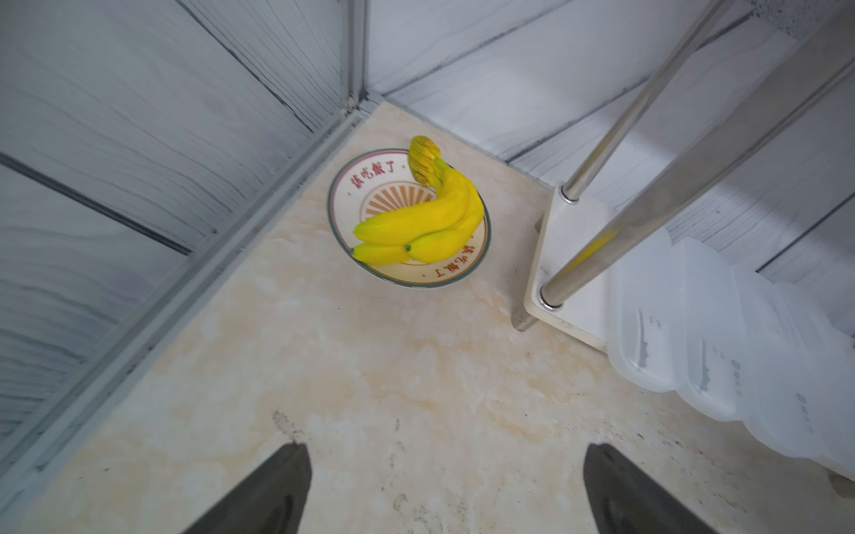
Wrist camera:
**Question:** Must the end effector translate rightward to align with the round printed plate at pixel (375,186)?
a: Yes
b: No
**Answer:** b

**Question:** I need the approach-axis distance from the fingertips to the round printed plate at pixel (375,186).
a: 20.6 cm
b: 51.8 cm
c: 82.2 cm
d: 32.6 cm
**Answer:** d

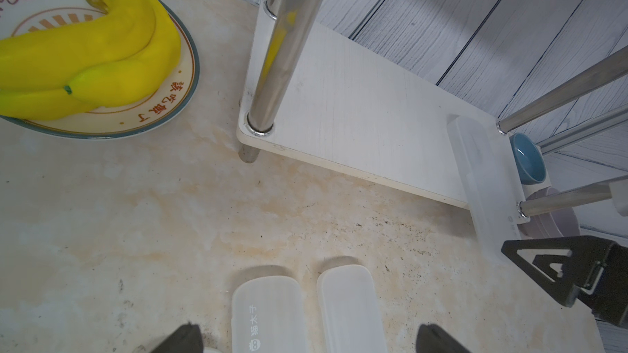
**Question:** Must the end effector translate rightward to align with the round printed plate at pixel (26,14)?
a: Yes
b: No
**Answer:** b

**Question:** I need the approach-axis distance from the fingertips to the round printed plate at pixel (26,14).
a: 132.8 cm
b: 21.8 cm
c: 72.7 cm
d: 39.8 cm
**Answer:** b

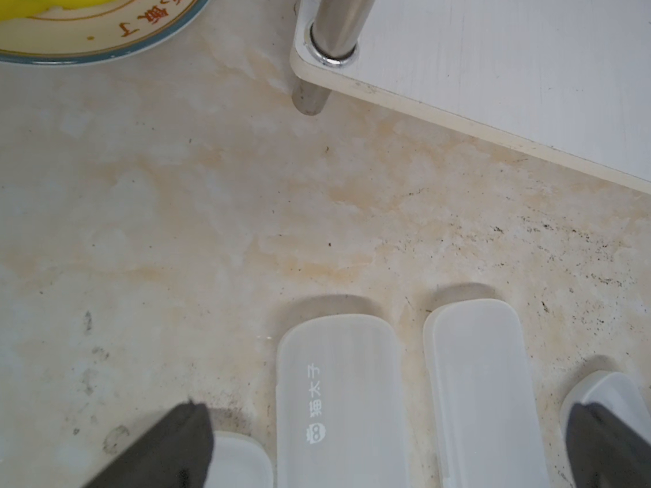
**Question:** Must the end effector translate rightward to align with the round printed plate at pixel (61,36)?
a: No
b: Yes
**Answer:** a

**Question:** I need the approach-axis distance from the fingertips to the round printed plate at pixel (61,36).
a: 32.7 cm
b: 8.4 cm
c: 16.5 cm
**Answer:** c

